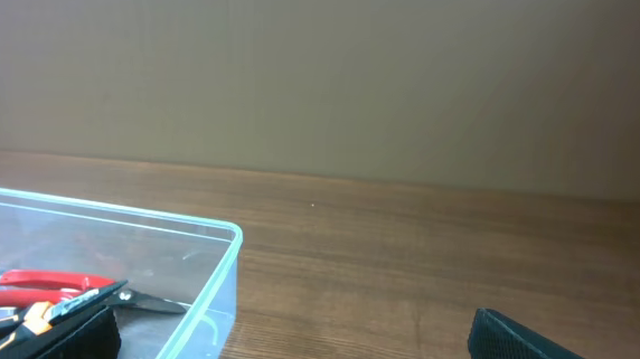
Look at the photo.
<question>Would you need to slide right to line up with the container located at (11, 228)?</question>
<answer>No.</answer>
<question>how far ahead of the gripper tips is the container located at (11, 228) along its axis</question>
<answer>Approx. 9.7 inches.</answer>
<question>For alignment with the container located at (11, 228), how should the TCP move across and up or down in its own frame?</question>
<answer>Left by 11.6 inches, then down by 4.6 inches.</answer>
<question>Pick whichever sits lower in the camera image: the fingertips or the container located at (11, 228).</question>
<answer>The fingertips.</answer>
